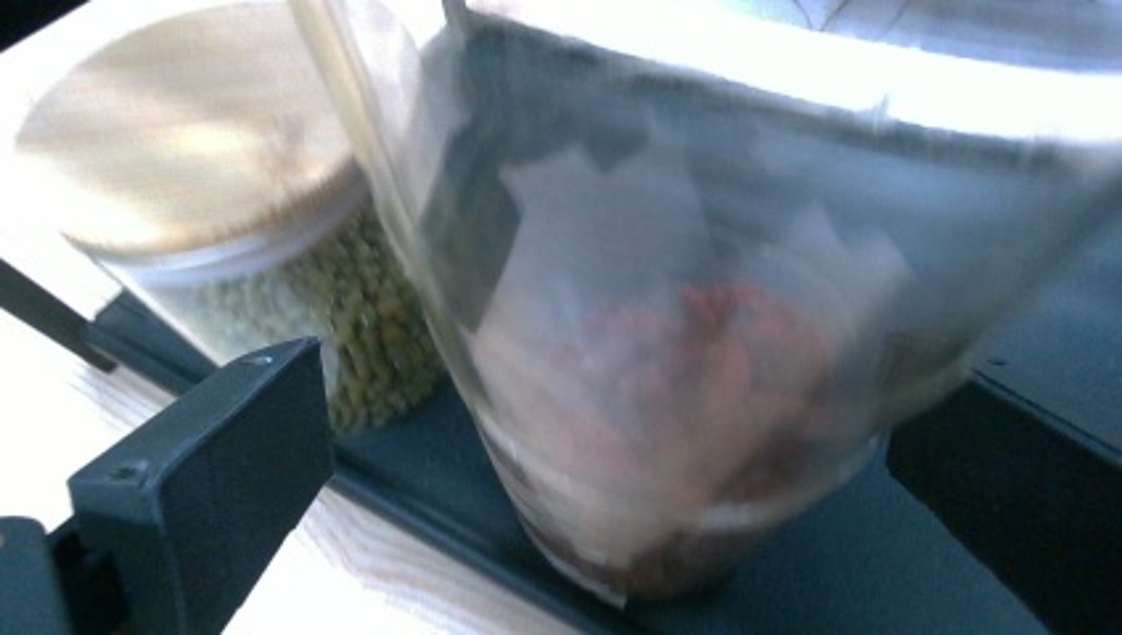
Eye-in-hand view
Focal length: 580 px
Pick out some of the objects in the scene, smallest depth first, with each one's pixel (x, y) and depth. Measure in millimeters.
black tray: [998, 509], 84 mm
clear plastic container: [205, 160], 99 mm

